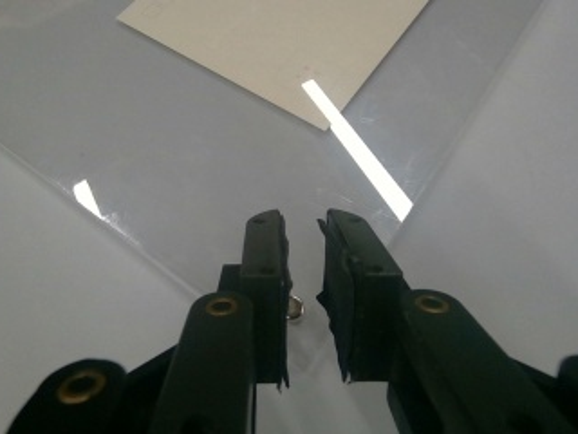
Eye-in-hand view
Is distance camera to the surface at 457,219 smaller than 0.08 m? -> No.
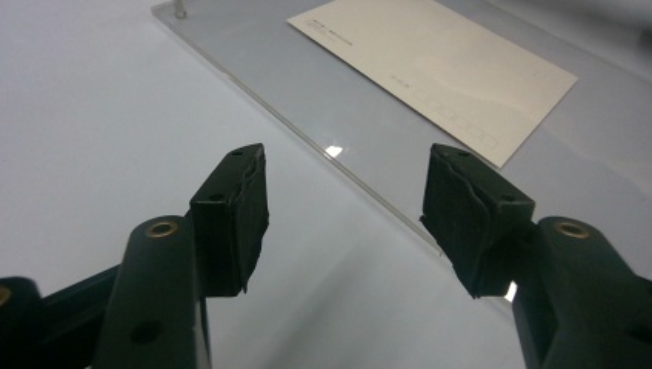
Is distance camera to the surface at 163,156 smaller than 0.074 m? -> No.
